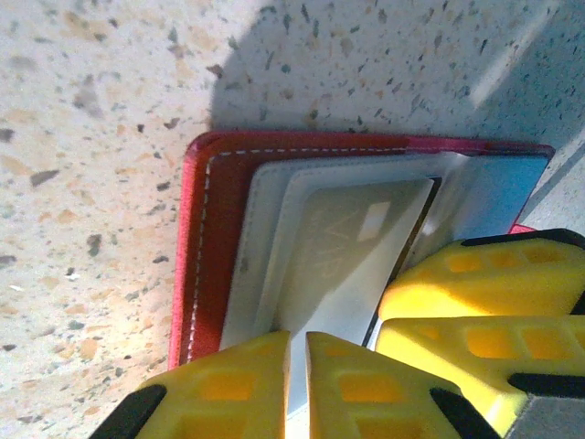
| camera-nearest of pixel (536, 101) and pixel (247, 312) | pixel (247, 312) |
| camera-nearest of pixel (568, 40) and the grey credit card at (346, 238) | the grey credit card at (346, 238) |
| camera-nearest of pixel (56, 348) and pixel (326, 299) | pixel (56, 348) |
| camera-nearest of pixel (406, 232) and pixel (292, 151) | pixel (292, 151) |
